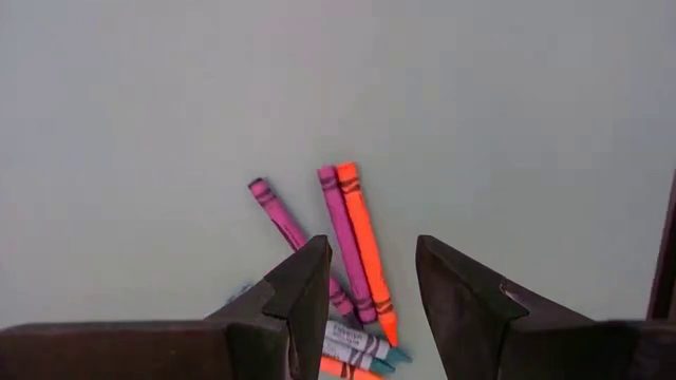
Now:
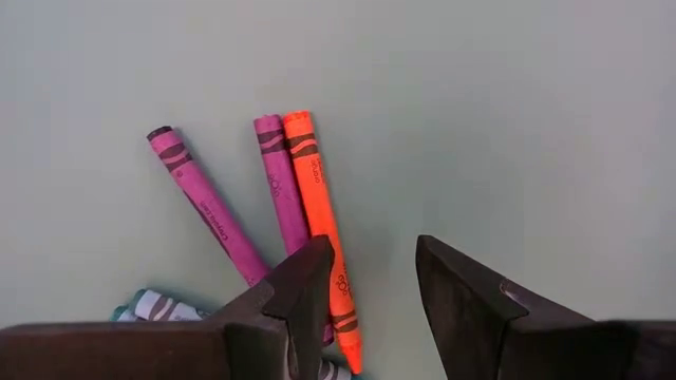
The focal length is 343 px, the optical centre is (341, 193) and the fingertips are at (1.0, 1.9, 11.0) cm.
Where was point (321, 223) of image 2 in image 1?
[364, 236]
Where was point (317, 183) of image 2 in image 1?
[361, 209]
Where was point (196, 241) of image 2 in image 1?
[279, 252]
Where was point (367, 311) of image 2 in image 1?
[400, 299]
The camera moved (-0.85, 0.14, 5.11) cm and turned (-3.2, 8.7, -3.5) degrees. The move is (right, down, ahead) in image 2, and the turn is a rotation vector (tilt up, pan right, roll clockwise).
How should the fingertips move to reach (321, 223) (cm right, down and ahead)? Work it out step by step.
Same point in image 1: (364, 236)
Lens distortion: small, but there's too little parallax to triangulate reliably
Depth ≈ 11.1 cm
Right of the camera = (x − centre x) × depth ÷ focal length = (321 − 341) × 11.1 ÷ 343 = -0.6 cm
Down from the camera = (y − centre y) × depth ÷ focal length = (223 − 193) × 11.1 ÷ 343 = 1.0 cm
From the fingertips = (right, down, depth) − fingertips = (-0.6, 1.0, 11.1) − (1.0, 1.9, 11.0) = (-1.6, -0.9, 0.1) cm
Between the fingers? yes
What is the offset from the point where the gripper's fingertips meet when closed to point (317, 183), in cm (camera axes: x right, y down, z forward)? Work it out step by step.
Same point in image 1: (361, 209)
Lens distortion: small
With the camera's turn undone = (361, 209) rotated by (3.2, -8.7, 3.5) degrees = (308, 189)
Shift in x = 308 − 317 = -9 px, too small to triangulate
Depth ≈ 10.9 cm
Right of the camera = (x − centre x) × depth ÷ focal length = (317 − 341) × 10.9 ÷ 343 = -0.8 cm
Down from the camera = (y − centre y) × depth ÷ focal length = (183 − 193) × 10.9 ÷ 343 = -0.3 cm
From the fingertips = (right, down, depth) − fingertips = (-0.8, -0.3, 10.9) − (1.0, 1.9, 11.0) = (-1.8, -2.2, -0.1) cm
Between the fingers? no
